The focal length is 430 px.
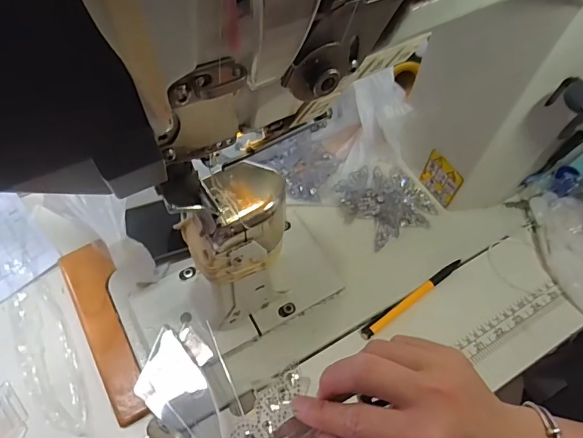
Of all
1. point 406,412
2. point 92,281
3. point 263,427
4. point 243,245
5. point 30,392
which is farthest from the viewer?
point 92,281

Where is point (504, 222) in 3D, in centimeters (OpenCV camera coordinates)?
(24.8, 0.4, 50.4)

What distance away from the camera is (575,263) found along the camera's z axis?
0.435 metres

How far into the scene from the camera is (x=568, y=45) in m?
0.310

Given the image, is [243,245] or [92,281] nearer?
[243,245]

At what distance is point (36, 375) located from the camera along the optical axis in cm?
41.0

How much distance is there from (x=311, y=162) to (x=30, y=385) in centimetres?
36.9

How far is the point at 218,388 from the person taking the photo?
397 millimetres

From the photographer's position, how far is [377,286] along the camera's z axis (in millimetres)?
452

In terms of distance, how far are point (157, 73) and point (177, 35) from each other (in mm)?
14

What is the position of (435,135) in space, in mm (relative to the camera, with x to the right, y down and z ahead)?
(153, -89, 462)

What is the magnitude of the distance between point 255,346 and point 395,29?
320mm

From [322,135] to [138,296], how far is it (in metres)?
0.277

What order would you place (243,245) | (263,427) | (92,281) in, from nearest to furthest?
(263,427) → (243,245) → (92,281)

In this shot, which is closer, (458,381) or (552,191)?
(458,381)

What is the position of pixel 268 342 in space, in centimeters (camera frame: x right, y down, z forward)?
(-2.2, 12.0, 42.2)

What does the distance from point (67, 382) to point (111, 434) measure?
68 mm

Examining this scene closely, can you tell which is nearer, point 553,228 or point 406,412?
point 406,412

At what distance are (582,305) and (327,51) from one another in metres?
0.405

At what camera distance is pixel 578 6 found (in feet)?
0.929

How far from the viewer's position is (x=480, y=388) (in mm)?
252

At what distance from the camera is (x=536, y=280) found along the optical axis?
0.460 m

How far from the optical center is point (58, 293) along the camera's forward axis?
0.466 metres
